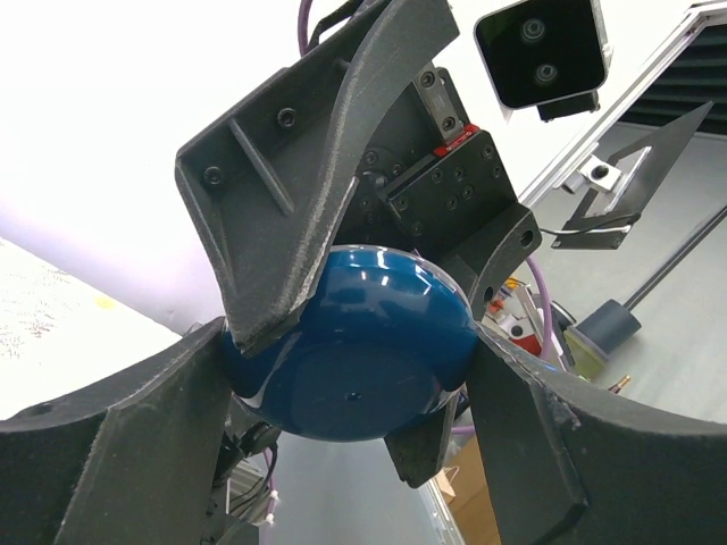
which of the point at (303, 326) and the point at (182, 125) does the camera see from farther away point at (182, 125)
How far does the point at (273, 285) lie from the point of view of this shot? I need it in inches. Number only. 3.8
Estimate how far from the lens the point at (164, 168) is. I need it in inches. Number only. 25.2
Let me know whether the point at (280, 469) is farther from the camera than 20 inches. yes
Estimate the real-world distance between the point at (280, 469) and the point at (587, 118). I need it in inches. Number only. 29.2
